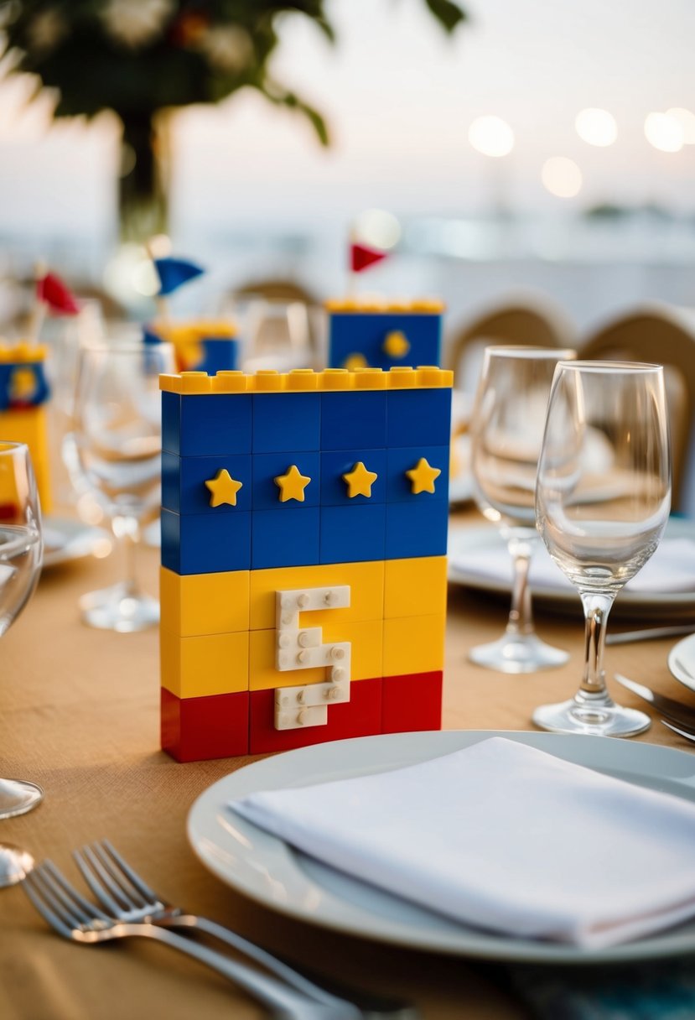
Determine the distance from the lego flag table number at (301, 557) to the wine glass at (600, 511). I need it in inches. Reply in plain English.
About 5.8 in apart.

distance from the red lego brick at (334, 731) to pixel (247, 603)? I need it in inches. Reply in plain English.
3.2 in or so.

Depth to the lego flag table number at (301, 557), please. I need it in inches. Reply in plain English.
The camera is 32.2 in from the lego flag table number at (301, 557).

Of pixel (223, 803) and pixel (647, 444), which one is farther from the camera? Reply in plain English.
Pixel (647, 444) is deeper.

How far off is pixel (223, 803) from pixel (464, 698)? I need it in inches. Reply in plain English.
Approximately 9.3 in.

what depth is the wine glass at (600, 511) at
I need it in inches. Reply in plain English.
About 32.2 in.

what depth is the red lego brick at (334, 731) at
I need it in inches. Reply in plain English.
32.8 in, roughly.

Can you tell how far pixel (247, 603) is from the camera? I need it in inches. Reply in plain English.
Around 31.7 in.

